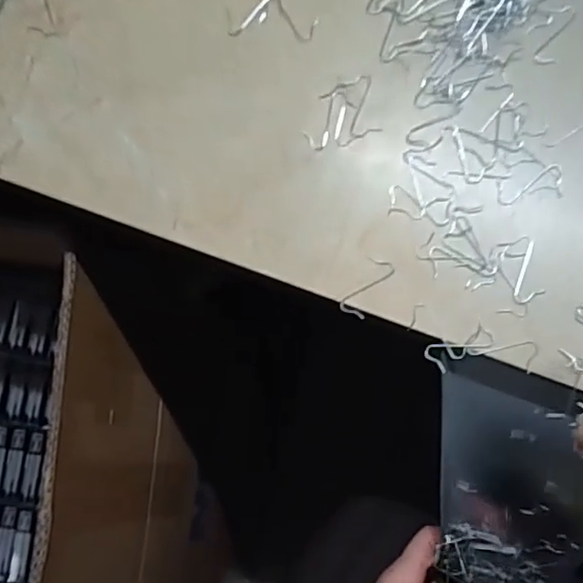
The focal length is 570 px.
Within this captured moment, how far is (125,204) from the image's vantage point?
34.8 centimetres

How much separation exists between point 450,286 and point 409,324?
29mm

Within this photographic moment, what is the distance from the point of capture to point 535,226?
0.293 m

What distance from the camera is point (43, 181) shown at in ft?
1.195

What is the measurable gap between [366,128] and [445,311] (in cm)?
11.2

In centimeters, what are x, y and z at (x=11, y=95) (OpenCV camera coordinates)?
(-15.8, -10.9, 39.1)

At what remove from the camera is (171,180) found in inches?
13.81

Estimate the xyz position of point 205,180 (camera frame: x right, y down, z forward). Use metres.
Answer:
(-0.043, -0.058, 0.346)

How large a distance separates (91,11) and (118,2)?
0.057 feet

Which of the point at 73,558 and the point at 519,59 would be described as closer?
the point at 519,59

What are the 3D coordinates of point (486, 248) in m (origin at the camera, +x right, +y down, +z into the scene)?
(0.105, -0.021, 0.295)

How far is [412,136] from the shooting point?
0.323 meters

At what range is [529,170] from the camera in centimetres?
30.3

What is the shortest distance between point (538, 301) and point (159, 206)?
21.3 cm

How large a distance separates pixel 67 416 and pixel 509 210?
0.969 feet

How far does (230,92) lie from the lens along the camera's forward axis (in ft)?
1.175

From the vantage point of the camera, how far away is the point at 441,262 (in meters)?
0.299

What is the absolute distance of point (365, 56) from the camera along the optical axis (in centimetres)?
34.2

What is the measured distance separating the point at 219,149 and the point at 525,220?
175 mm
